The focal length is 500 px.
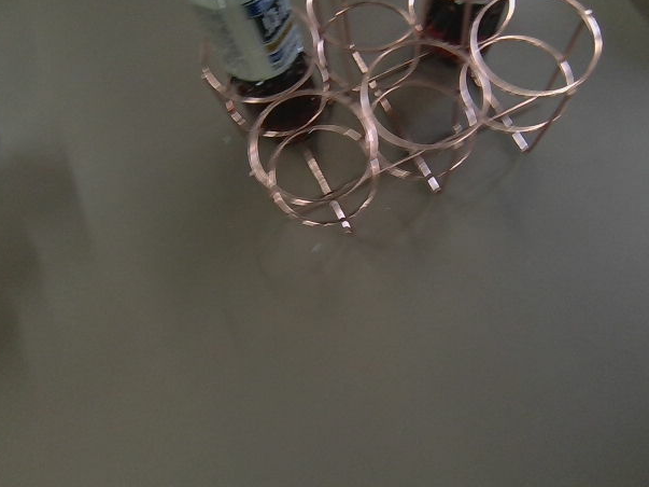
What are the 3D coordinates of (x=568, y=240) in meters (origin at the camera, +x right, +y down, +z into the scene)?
(0.208, -0.002, 0.423)

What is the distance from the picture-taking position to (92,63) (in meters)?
0.513

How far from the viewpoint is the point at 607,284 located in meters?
0.410

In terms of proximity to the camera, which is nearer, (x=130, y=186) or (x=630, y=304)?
(x=630, y=304)

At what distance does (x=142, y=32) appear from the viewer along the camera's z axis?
51.6 cm

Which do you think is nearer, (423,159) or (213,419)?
(213,419)

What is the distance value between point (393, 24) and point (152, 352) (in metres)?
0.385

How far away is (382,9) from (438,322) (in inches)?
12.45

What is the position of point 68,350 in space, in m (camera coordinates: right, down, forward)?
(-0.223, 0.093, 0.437)

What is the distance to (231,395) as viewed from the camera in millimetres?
416

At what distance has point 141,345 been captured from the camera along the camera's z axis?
43.3cm

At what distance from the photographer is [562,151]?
443 mm

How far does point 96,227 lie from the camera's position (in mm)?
464

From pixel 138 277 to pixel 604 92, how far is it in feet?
1.492

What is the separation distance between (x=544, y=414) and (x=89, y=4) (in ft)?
1.956

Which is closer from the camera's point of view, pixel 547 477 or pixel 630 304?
pixel 547 477

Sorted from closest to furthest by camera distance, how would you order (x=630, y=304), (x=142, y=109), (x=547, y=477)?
(x=547, y=477) < (x=630, y=304) < (x=142, y=109)

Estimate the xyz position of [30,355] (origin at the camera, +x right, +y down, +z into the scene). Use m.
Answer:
(-0.257, 0.097, 0.439)

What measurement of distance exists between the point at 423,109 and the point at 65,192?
34.8cm

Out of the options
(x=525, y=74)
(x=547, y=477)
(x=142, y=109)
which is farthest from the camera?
(x=142, y=109)

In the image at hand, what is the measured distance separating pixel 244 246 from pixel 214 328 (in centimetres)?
7.6

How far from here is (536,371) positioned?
15.77 inches

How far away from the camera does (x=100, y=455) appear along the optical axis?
1.358ft
